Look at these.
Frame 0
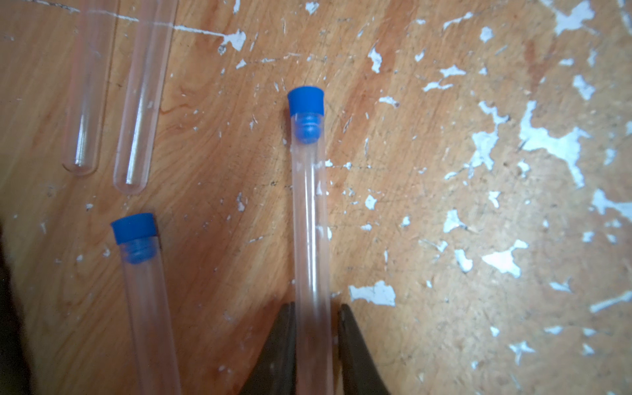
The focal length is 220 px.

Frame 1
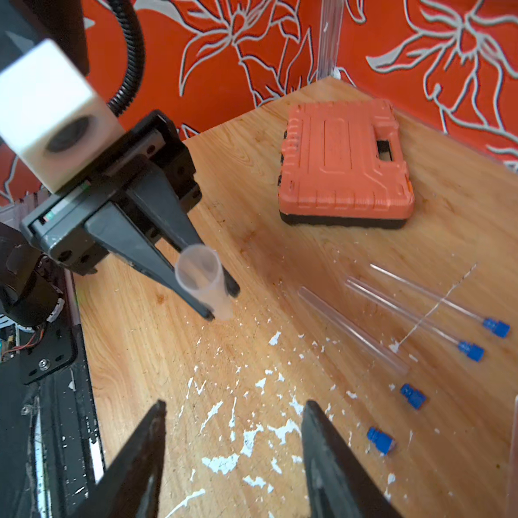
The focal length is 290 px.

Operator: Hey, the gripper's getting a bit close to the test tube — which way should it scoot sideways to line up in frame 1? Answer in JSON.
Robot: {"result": "right"}
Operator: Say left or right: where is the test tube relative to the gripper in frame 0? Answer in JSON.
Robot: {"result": "left"}
